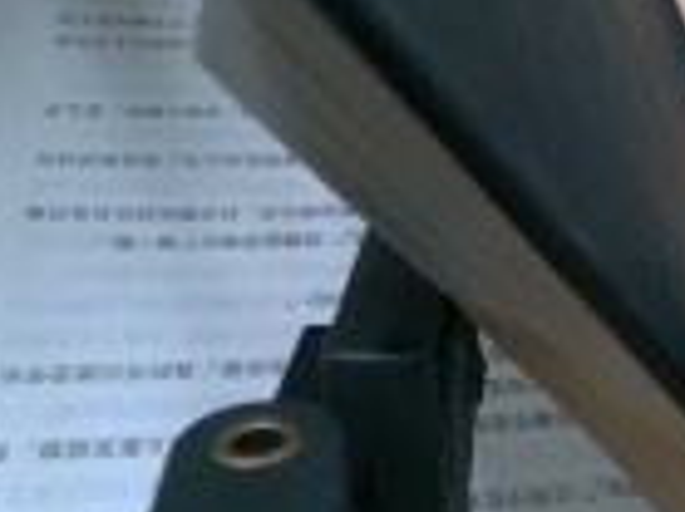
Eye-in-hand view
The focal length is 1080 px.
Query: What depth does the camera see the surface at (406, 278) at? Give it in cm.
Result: 8.4
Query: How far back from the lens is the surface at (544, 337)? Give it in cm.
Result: 7.4
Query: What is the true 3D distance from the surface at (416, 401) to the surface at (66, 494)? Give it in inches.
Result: 3.8
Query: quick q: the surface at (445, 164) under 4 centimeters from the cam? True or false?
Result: false
